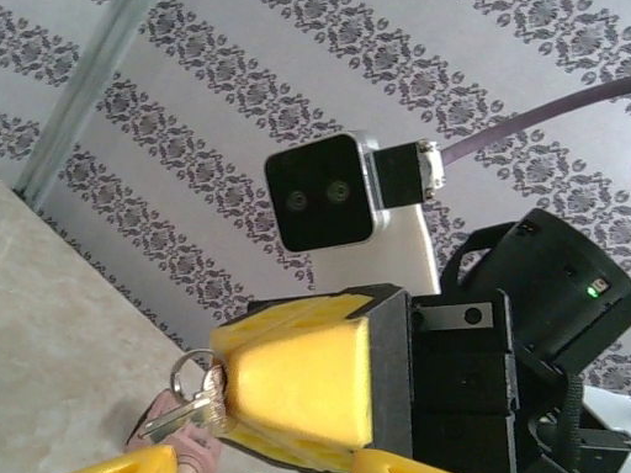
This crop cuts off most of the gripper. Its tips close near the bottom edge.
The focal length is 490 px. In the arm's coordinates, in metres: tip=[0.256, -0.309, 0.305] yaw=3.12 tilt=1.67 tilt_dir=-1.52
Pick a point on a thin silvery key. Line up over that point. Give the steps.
Thin silvery key: pixel (203, 410)
Spot straight below the gripper: below the image
Gap right in the image: about -0.011 m
Gap up in the image: about 0.022 m
Image right, in the arm's axes = (cos(yaw), sin(yaw)) = (cos(3.12), sin(3.12)) = (-1.000, 0.022)
Image up, in the arm's axes = (-sin(yaw), cos(yaw)) = (-0.022, -1.000)
Move = gap right * image right + gap up * image up = -0.011 * (-1.000, 0.022) + 0.022 * (-0.022, -1.000) = (0.011, -0.022) m
Target = tip + move = (0.256, -0.309) + (0.011, -0.022) = (0.267, -0.331) m
Length of the move = sqrt(0.011^2 + (-0.022)^2) = 0.025 m
Lined up to begin with (within 0.02 m)? 0.025 >= 0.02, so no
